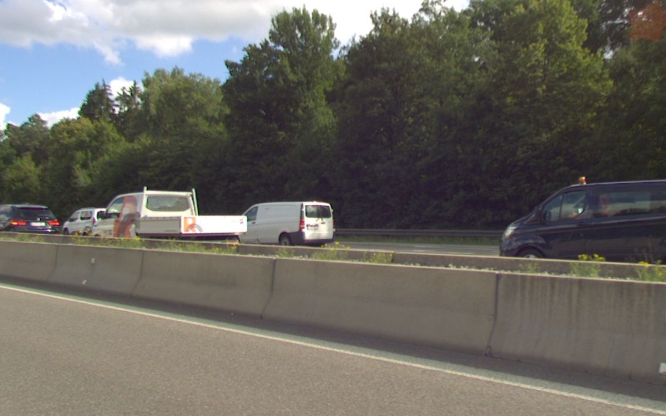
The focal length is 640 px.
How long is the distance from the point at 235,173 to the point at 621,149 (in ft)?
104

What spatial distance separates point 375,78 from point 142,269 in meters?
36.2

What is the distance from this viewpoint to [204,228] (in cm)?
1608

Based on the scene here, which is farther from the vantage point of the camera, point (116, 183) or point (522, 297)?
point (116, 183)

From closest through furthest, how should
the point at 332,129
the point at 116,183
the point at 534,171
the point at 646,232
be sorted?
the point at 646,232, the point at 534,171, the point at 332,129, the point at 116,183

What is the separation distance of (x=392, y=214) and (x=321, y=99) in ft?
55.1

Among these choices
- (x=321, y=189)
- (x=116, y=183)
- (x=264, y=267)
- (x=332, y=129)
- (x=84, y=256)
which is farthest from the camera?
(x=116, y=183)

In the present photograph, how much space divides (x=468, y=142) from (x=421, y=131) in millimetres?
3555

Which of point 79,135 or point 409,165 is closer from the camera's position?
point 409,165

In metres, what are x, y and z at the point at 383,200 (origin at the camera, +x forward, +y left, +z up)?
(44.47, -3.53, 0.52)

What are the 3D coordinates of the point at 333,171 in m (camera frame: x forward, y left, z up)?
(49.79, -0.08, 2.73)

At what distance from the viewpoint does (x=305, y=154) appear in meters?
49.1

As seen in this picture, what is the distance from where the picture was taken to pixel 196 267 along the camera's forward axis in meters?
10.2

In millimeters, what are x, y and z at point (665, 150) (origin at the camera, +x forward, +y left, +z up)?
(33796, -17906, 3013)

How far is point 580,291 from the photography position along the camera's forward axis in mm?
5841

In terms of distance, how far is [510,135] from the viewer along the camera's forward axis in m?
37.2

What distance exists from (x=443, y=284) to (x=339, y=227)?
17.6 metres

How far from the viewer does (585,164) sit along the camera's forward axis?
37.2 metres

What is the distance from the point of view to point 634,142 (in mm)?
33146

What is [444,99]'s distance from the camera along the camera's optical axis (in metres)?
43.5

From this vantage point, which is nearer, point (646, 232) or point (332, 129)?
point (646, 232)

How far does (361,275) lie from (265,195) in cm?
4530

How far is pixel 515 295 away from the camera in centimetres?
631
